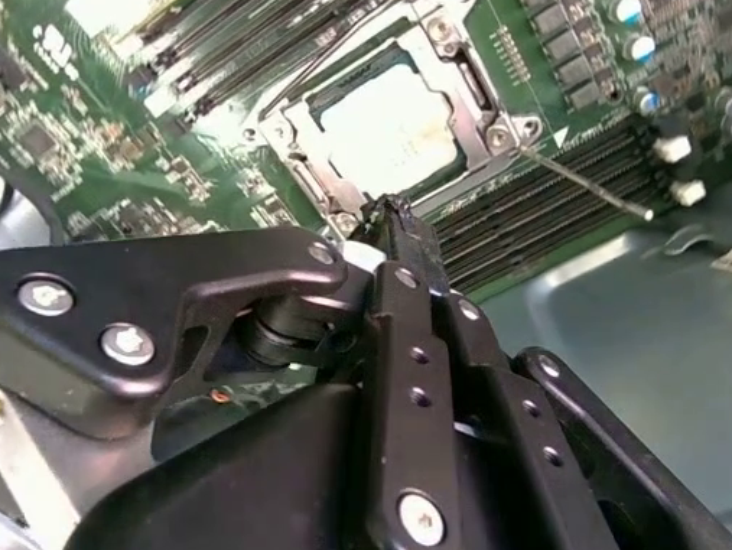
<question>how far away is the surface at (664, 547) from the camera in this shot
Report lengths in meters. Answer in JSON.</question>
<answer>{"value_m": 0.088}</answer>
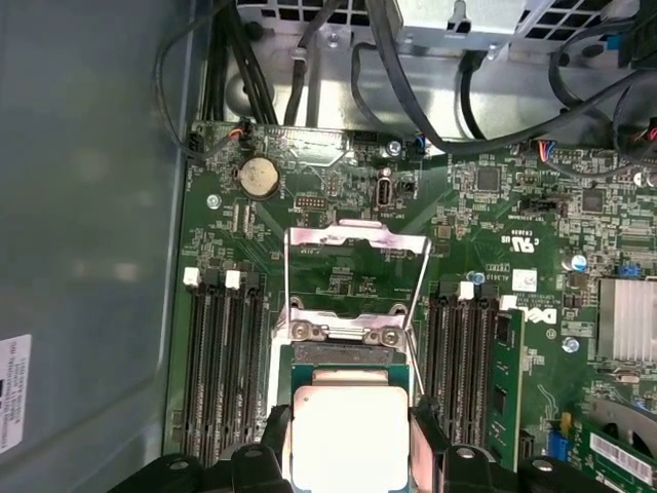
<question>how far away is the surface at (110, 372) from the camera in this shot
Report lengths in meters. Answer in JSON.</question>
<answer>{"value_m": 0.157}</answer>
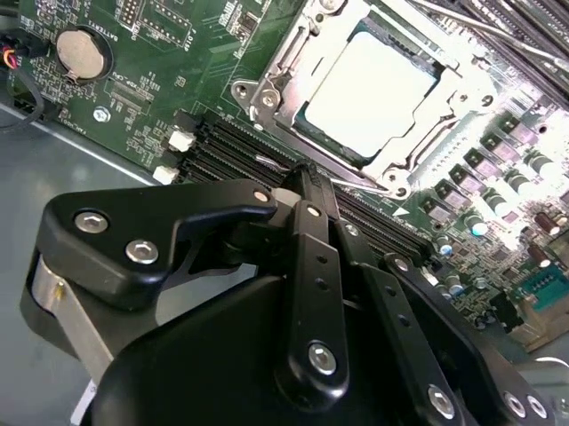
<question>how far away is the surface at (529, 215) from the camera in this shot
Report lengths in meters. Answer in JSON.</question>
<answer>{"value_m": 0.186}</answer>
